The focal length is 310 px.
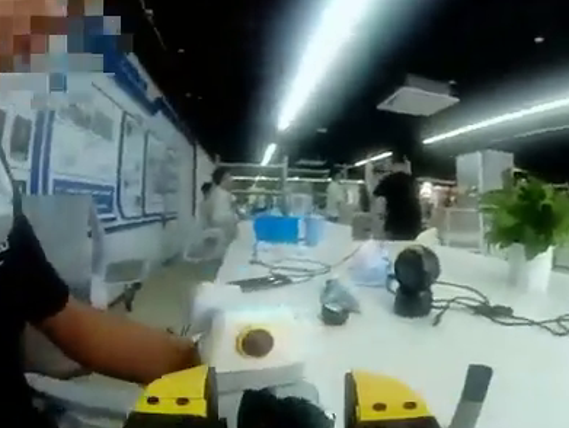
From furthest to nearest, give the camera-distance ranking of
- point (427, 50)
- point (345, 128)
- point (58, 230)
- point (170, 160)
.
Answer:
point (345, 128) > point (170, 160) > point (427, 50) > point (58, 230)

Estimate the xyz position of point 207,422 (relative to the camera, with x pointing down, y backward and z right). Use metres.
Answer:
(0.055, -0.066, -0.021)

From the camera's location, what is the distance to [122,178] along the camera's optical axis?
8.794 ft

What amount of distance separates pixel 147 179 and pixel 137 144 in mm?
522

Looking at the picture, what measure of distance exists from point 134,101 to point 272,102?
2364mm

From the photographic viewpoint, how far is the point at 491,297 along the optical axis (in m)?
0.621

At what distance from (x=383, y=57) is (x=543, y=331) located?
3.436 metres

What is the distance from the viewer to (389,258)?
83.8 centimetres

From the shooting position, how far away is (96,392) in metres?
0.353

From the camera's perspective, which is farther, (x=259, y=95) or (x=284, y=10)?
(x=259, y=95)

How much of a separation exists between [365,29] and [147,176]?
290.0cm

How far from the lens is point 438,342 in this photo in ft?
1.372

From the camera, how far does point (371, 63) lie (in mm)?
3252

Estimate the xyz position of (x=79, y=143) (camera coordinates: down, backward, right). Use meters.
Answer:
(-0.521, -1.821, -1.483)

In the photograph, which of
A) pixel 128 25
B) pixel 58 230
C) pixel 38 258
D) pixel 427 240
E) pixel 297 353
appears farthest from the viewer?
pixel 128 25

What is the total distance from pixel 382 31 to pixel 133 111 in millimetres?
2658

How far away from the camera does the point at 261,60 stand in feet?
11.026

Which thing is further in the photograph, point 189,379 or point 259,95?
point 259,95

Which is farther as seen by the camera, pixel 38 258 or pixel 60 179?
pixel 60 179

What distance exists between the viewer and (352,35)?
2.751 metres

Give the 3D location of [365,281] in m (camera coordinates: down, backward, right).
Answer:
(0.181, -0.791, 0.219)

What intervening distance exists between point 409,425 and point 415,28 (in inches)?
127.41

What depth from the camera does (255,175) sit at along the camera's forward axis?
536.3 centimetres
